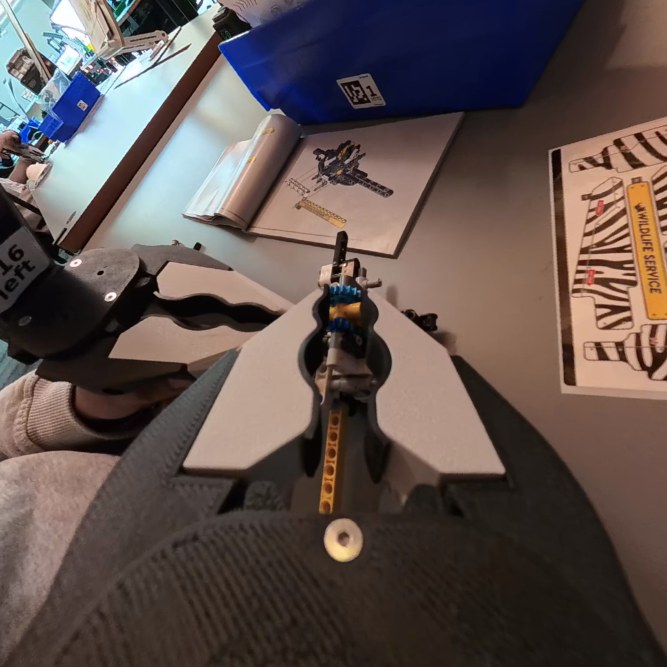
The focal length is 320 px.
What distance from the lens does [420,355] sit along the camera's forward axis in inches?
3.66

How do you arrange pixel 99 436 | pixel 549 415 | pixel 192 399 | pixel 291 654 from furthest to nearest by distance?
pixel 99 436
pixel 549 415
pixel 192 399
pixel 291 654

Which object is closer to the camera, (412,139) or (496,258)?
(496,258)

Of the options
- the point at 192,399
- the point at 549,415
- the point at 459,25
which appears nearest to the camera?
the point at 192,399

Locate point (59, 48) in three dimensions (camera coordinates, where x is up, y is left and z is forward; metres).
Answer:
(3.550, 3.378, 3.942)

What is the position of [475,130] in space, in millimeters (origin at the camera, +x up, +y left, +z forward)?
(147, -104, 219)

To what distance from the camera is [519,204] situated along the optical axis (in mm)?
181

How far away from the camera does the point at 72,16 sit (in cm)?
389.5

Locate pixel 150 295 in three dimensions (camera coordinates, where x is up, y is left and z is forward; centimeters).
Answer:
(2.3, 10.5, 18.9)

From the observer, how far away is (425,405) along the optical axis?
78mm

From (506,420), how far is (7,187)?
2231mm

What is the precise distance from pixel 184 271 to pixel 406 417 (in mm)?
158

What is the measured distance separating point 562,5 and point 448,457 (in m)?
0.285

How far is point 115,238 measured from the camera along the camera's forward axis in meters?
0.595

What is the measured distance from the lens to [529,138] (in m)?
0.192

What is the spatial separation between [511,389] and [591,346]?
38 mm

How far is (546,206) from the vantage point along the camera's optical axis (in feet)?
0.561

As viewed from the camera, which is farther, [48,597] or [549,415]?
[549,415]

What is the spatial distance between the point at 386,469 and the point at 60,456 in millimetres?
265

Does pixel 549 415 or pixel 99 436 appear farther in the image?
pixel 99 436

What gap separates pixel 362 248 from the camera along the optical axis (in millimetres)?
235

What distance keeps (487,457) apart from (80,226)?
0.881 metres

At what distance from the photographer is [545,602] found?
0.145 ft
